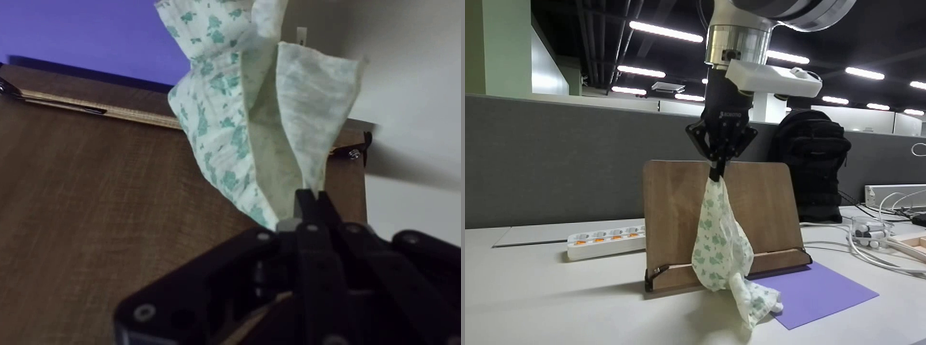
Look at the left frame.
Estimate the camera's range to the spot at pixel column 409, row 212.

45.5 centimetres

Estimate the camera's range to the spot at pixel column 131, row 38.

36.5 centimetres

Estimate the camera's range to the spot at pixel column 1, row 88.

36.7 centimetres

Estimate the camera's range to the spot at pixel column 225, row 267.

10.3 centimetres

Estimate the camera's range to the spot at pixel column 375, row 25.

33.1 centimetres

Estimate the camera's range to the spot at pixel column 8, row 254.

29.4 centimetres

